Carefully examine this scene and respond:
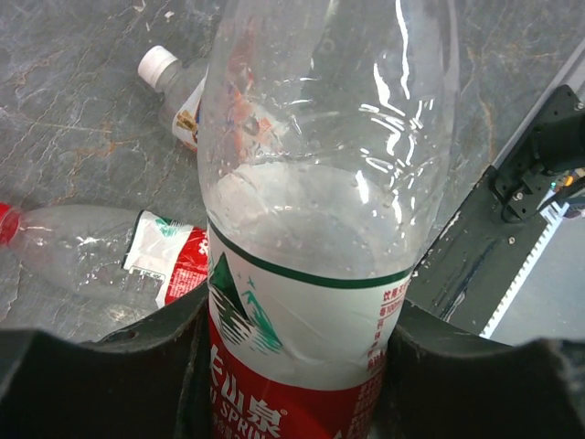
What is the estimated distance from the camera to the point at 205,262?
0.878 feet

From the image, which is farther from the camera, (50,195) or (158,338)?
(50,195)

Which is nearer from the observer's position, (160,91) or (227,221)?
(227,221)

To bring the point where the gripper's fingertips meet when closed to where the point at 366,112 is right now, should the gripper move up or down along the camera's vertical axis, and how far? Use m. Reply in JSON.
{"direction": "up", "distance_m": 0.041}

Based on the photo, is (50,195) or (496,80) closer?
(50,195)

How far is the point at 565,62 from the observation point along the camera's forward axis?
490mm

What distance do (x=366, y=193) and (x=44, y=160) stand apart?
1.025 feet

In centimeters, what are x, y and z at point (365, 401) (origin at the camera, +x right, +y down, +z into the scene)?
(1.5, 4.0, 7.9)

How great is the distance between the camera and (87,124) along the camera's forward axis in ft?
0.977

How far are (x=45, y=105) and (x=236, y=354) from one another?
315 mm

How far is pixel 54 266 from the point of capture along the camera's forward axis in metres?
0.248

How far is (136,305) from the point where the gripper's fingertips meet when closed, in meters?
0.179

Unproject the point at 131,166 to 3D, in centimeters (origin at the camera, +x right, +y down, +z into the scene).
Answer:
(-14.3, -4.6, 30.6)

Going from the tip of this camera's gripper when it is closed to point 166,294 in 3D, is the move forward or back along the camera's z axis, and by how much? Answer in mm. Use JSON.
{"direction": "forward", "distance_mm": 114}

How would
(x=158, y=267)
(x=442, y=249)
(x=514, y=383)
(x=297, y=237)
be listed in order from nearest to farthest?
1. (x=514, y=383)
2. (x=297, y=237)
3. (x=158, y=267)
4. (x=442, y=249)

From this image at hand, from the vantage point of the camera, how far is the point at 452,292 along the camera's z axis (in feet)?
1.314

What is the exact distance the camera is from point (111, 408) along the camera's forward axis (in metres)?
0.049

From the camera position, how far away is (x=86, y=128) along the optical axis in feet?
0.976

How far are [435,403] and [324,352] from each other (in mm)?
20

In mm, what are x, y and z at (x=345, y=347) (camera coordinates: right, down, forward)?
(9, 23, 66)

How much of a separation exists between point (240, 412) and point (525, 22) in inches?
23.16

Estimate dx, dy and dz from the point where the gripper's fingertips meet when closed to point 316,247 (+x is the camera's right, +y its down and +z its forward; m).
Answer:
(0.005, -0.015, -0.089)

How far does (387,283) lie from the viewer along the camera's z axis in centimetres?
6.4

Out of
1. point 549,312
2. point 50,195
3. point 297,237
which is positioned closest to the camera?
point 297,237

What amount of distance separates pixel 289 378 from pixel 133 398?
27 millimetres

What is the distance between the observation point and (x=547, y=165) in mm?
432
